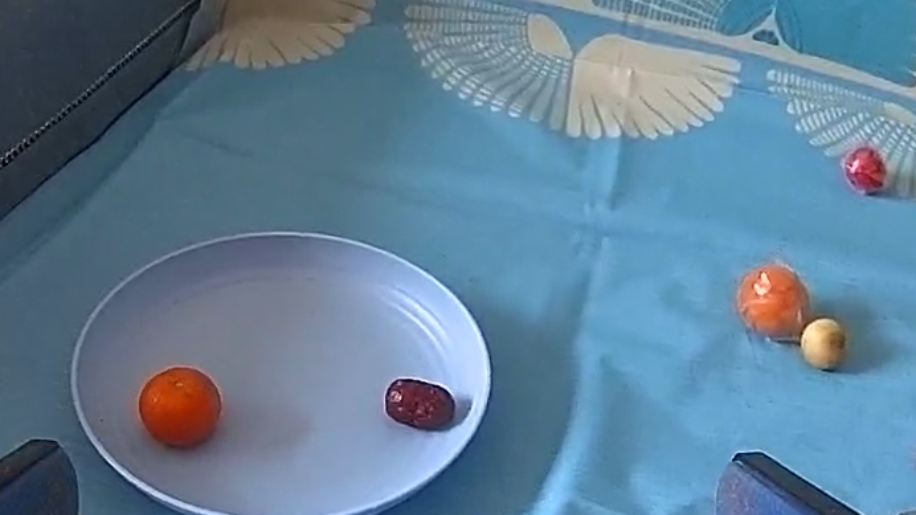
To spot the orange fruit at <182, 408> near the beginning of an edge-to-edge sweep of the photo, should the sweep begin at the left or right edge?
(A) left
(B) right
=> A
Would rotating the camera to the right push the orange fruit at <182, 408> further from the centre of view?
(A) no
(B) yes
=> B
